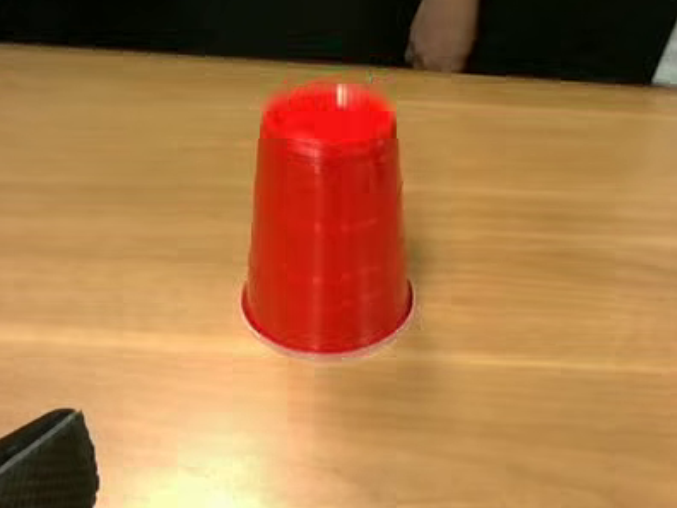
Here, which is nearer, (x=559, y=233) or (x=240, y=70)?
(x=559, y=233)

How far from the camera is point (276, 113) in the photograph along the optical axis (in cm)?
30.7

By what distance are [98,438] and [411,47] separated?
495mm

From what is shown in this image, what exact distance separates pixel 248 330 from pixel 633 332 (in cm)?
20.7

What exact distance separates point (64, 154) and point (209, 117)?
0.362 feet

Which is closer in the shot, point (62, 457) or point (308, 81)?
point (62, 457)

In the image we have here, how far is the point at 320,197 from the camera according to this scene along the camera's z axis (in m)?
0.296

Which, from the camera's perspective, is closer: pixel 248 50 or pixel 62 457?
pixel 62 457

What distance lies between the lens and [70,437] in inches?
3.23

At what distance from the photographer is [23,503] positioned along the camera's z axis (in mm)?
73

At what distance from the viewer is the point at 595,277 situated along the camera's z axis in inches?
15.33

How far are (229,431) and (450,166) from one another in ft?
0.859

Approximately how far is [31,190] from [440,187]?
27.1 centimetres

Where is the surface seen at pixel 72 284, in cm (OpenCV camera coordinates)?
(-14.5, 1.6, 38.4)

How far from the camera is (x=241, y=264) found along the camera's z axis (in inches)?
15.65

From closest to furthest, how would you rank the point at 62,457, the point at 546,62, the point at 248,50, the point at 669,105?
the point at 62,457 < the point at 669,105 < the point at 546,62 < the point at 248,50

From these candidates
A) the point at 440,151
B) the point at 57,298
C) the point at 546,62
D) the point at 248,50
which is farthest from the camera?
the point at 248,50

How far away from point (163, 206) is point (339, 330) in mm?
170

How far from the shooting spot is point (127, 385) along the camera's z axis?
329mm

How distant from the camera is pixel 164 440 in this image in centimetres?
30.5

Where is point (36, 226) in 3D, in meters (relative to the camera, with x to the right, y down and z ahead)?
(-0.183, -0.017, 0.424)

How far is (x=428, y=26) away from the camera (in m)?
0.642

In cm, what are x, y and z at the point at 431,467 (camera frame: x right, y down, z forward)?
(4.1, 9.3, 29.3)
